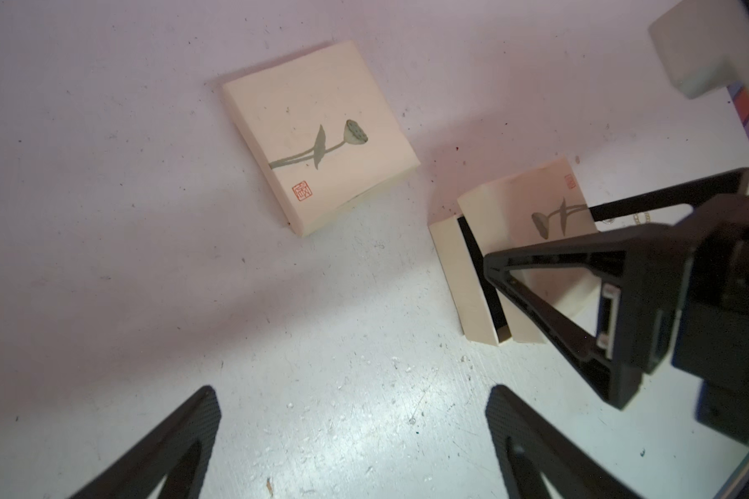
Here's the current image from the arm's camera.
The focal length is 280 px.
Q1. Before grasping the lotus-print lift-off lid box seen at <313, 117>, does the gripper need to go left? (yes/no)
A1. Yes

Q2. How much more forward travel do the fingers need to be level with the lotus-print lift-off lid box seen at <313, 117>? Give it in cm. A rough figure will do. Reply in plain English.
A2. The lotus-print lift-off lid box seen at <313, 117>: 11 centimeters.

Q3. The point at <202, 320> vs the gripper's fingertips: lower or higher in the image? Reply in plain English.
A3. In the image, the point at <202, 320> appears higher than the gripper's fingertips.

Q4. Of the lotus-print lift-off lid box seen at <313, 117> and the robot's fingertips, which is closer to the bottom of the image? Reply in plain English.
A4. The robot's fingertips are closer to the bottom edge than the lotus-print lift-off lid box seen at <313, 117>.

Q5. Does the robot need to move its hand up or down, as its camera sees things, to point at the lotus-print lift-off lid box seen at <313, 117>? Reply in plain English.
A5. Needs to go up.

